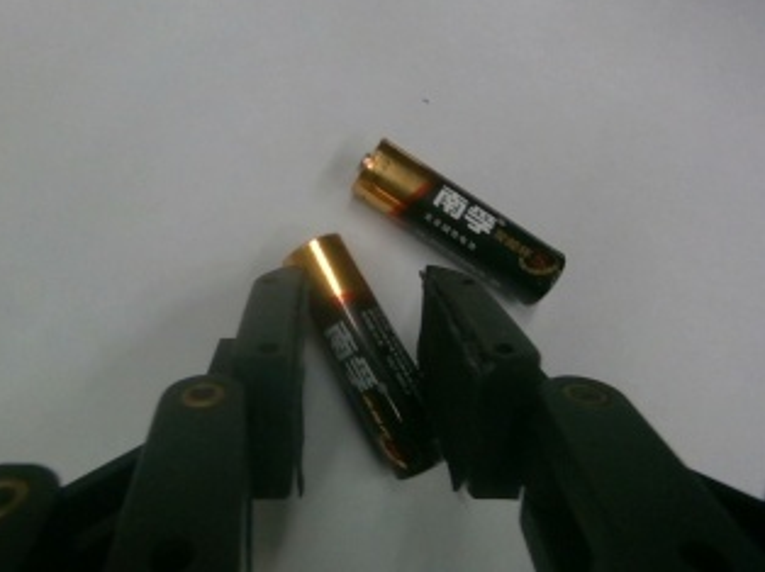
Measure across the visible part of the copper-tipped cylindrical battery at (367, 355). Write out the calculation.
Actual size ≈ 4.7 cm
Edges: (309, 244), (427, 468)
Size in the image = √((427 - 309)² + (468 - 244)²) = 253 px
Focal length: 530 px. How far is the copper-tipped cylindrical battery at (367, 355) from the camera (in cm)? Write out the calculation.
Distance from the camera = focal length · actual size / size in the image = 530 · 4.7 / 253 = 9.8 cm
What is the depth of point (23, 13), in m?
0.126
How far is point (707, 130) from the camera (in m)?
0.154
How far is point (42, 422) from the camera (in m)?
0.099
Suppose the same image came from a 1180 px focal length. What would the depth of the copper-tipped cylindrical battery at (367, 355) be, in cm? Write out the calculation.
Distance from the camera = focal length · actual size / size in the image = 1180 · 4.7 / 253 = 21.9 cm
